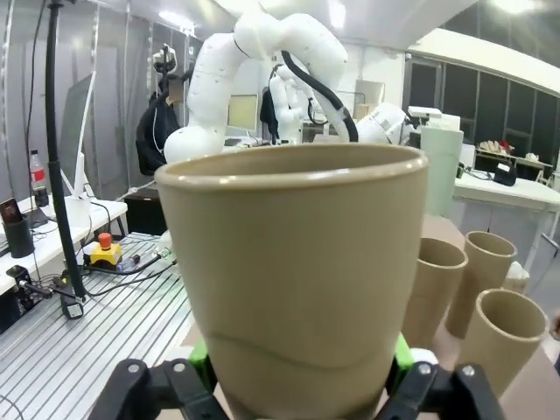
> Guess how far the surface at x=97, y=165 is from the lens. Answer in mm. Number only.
3588
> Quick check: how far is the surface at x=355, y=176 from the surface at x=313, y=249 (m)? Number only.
0.017
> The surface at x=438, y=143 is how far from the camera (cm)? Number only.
50.9
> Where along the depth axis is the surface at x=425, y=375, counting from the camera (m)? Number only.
0.086
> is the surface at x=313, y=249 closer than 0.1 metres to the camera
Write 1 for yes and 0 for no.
1
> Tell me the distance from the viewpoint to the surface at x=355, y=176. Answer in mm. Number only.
59
